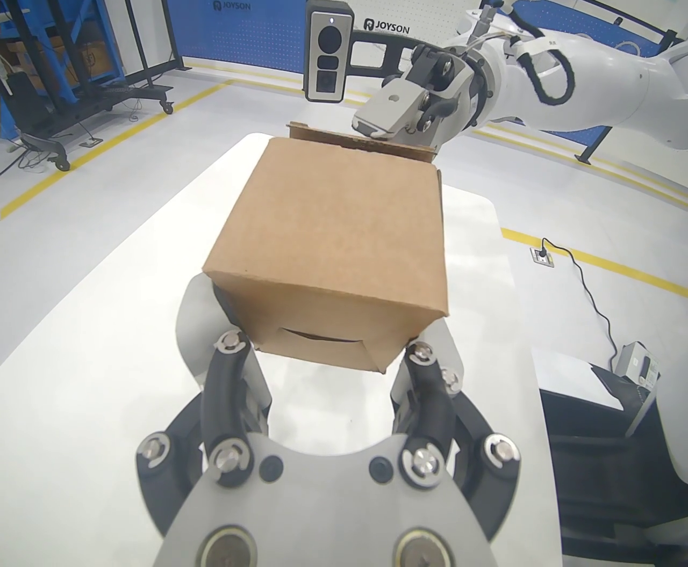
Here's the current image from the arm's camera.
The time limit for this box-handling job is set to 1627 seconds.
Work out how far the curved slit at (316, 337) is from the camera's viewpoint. 11.0 centimetres.
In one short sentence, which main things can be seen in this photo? A cardboard box, a two-fingered gripper, a white table, another robot arm, blue panels and yellow floor lines are in view.
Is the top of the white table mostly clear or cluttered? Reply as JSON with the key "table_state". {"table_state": "mostly clear"}
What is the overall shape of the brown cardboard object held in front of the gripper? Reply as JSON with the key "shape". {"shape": "box-shaped"}
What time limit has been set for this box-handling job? The time limit is 1627 seconds.
